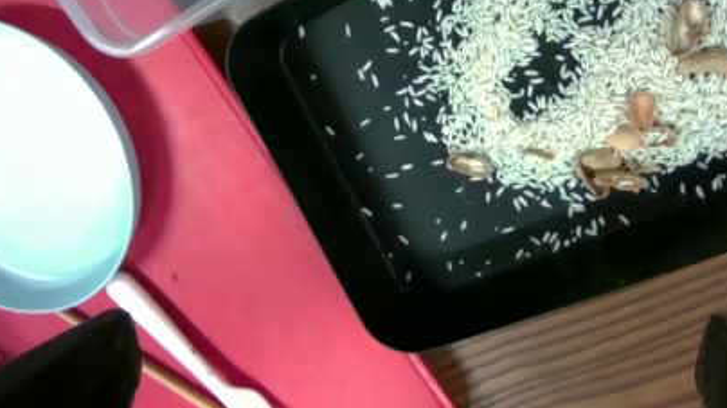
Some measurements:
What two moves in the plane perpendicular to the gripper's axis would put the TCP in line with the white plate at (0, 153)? left 10.3 inches / down 3.7 inches
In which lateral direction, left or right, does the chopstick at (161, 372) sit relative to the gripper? left
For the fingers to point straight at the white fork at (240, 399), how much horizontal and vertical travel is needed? left 4.5 inches / down 9.4 inches
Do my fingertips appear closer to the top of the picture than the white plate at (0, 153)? no
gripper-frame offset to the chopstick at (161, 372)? left 6.6 inches / down 9.0 inches / forward 7.9 inches
